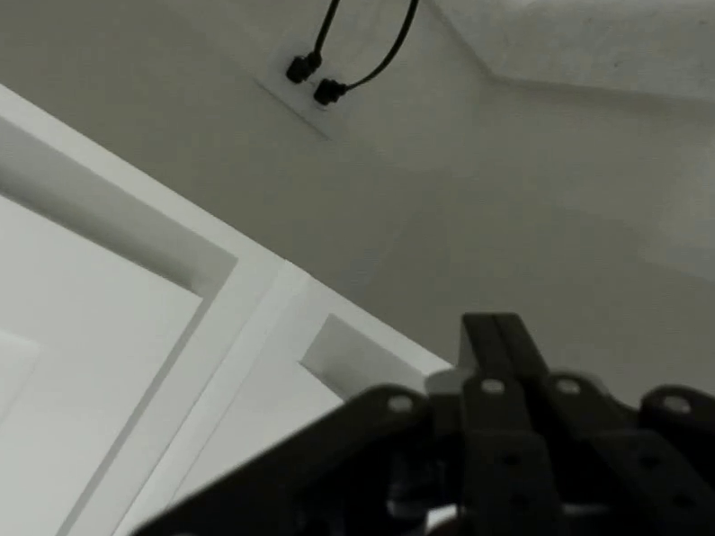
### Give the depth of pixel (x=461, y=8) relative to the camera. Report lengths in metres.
about 0.864 m

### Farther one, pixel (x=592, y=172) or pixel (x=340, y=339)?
pixel (x=592, y=172)

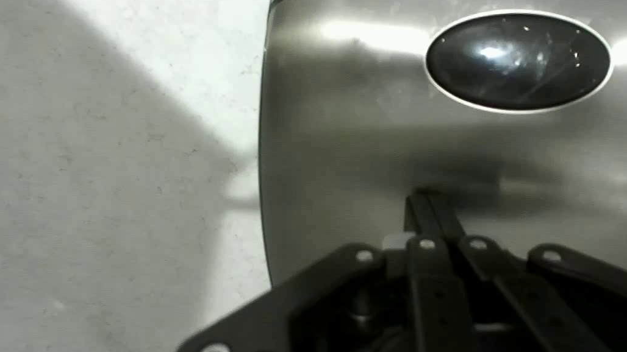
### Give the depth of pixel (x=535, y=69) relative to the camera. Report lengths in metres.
about 0.155 m

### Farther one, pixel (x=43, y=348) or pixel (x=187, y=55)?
pixel (x=43, y=348)

